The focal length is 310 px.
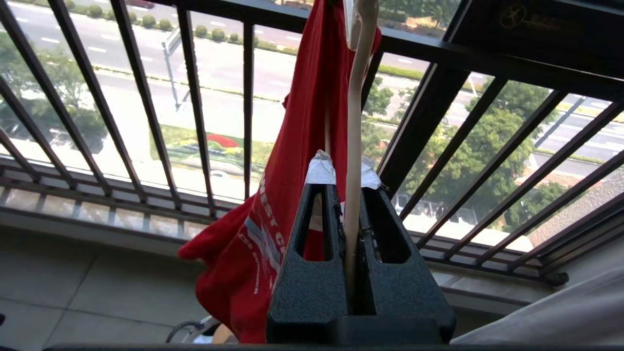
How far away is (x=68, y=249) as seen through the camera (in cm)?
130.9

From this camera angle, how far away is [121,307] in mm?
1228

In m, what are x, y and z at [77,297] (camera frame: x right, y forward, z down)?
(-0.946, 1.226, 0.472)

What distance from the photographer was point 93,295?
1.235m

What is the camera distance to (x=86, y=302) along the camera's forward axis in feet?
4.003

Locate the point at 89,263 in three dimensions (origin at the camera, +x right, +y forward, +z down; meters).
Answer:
(-0.944, 1.292, 0.359)

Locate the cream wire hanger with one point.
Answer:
[355,122]

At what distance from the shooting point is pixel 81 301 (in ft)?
4.001

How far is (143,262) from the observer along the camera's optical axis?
4.352ft

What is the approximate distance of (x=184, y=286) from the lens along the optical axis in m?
1.299

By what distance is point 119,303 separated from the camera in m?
1.233
